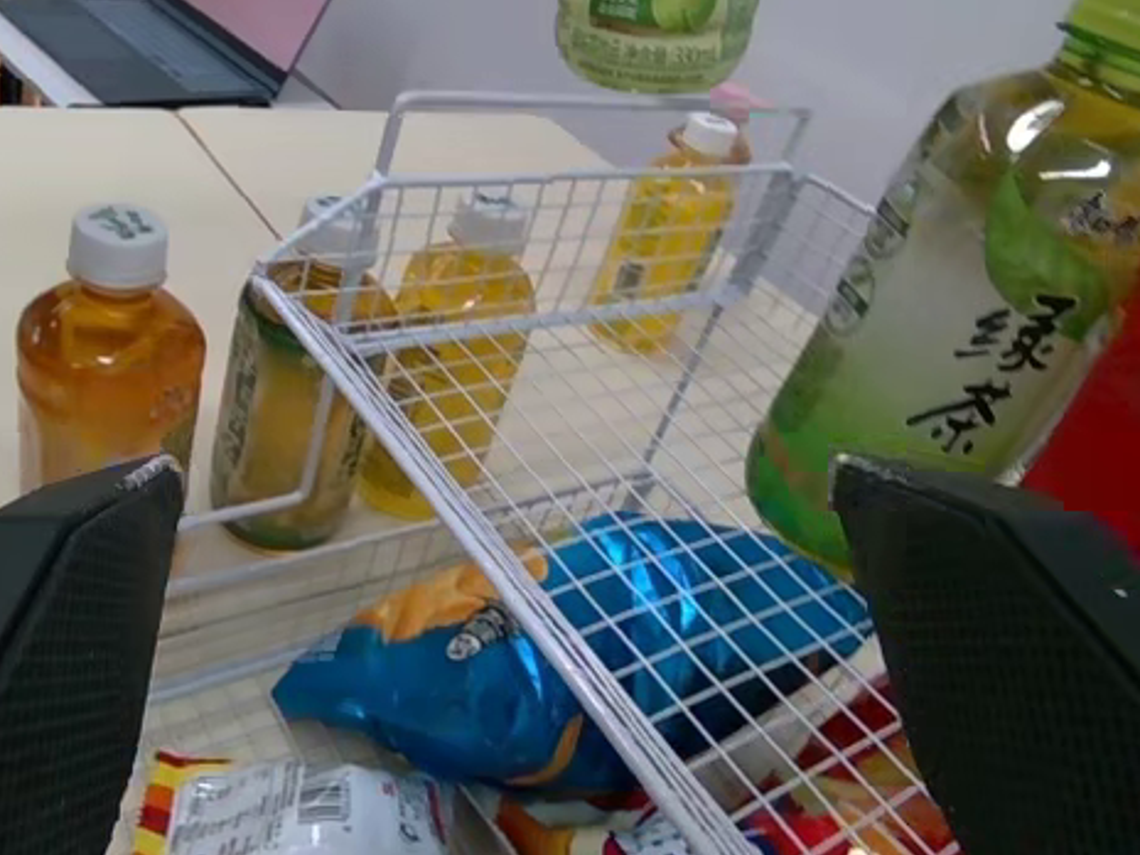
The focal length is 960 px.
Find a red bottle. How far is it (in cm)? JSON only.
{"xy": [1131, 455], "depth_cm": 17.6}
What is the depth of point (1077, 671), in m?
0.07
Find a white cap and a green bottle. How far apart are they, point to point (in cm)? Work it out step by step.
White cap: at (116, 239), depth ≈ 28.9 cm
Green bottle: at (1033, 197), depth ≈ 19.2 cm
Difference across the image ≈ 21.7 cm
Depth difference = 28.9 - 19.2 = 9.7 cm
Straight-line distance = √(difference across the image² + depth difference²) = √(21.7² + 9.7²) = 23.8 cm
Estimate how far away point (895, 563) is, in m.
0.09
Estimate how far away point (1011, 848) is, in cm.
7.4
